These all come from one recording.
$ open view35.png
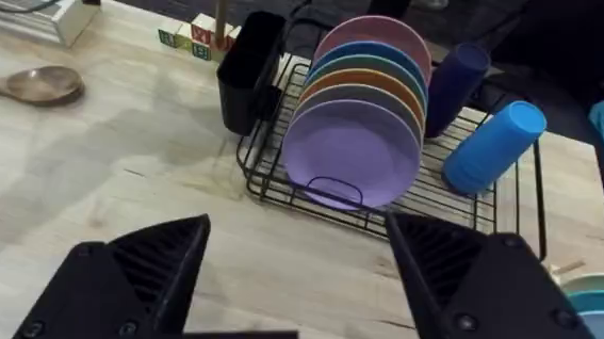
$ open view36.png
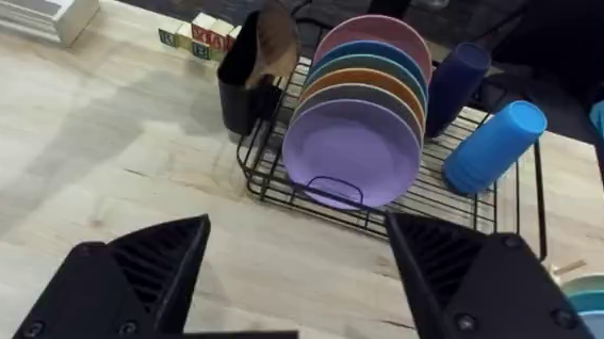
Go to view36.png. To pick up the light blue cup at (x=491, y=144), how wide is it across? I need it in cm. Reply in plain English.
Side to side, the width of the light blue cup at (x=491, y=144) is about 6.6 cm.

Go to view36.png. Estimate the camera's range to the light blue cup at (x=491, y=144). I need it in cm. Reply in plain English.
The distance between the camera and the light blue cup at (x=491, y=144) comes out to 51.5 cm.

